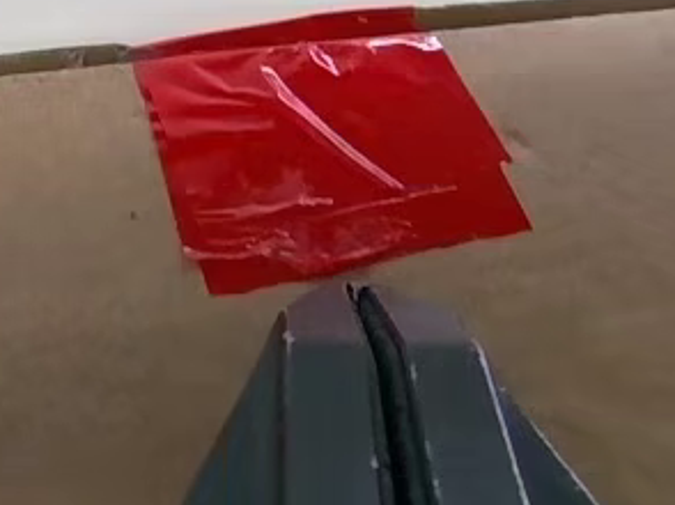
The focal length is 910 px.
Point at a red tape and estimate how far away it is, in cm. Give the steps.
Position in the image: (320, 159)
Endpoints: (165, 178), (476, 106)
Size in the image = sqrt((476 - 165)^2 + (178 - 106)^2) = 319 px
True size: about 4.6 cm
Distance from the camera = focal length * true size / size in the image = 910 * 4.6 / 319 = 13.1 cm
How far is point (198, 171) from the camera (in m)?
0.120
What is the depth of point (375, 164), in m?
0.124
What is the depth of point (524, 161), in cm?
12.6
